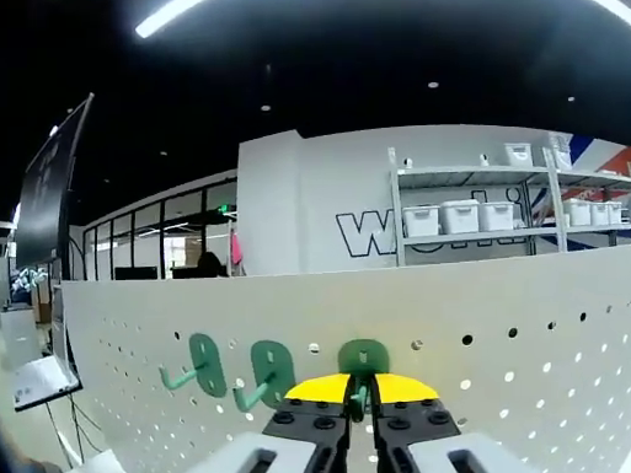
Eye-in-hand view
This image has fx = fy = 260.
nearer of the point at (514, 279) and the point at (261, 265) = the point at (514, 279)
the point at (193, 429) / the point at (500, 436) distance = 0.220 m
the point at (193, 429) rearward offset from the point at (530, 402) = 0.064 m
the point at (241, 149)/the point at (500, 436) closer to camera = the point at (500, 436)
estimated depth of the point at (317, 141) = 2.844 m
